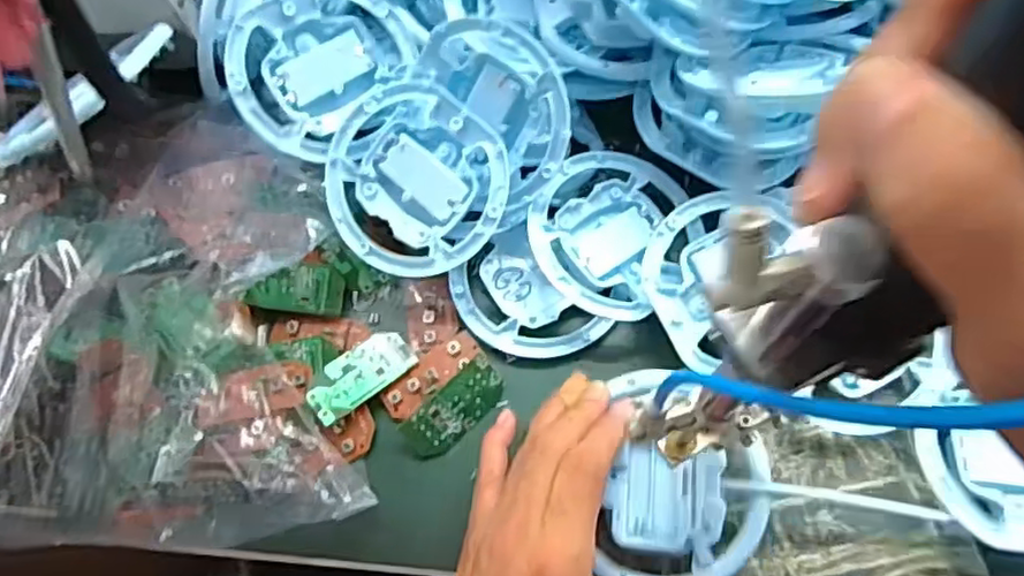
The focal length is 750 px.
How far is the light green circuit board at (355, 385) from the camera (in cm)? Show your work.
Edge pixels: (311, 410), (406, 342)
Real size ≈ 6.5 cm
Size in the image = √((406 − 311)² + (410 − 342)²) = 117 px
Depth = focal length × real size / size in the image = 750 × 6.5 / 117 = 41.7 cm
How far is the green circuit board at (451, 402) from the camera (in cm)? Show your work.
Edge pixels: (408, 450), (496, 372)
Real size ≈ 6.4 cm
Size in the image = √((496 − 408)² + (450 − 372)²) = 118 px
Depth = focal length × real size / size in the image = 750 × 6.4 / 118 = 40.7 cm
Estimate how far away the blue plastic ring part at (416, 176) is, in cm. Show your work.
Edge pixels: (416, 76), (416, 278)
Real size ≈ 11.4 cm
Size in the image = 278 − 76 = 202 px
Depth = focal length × real size / size in the image = 750 × 11.4 / 202 = 42.3 cm
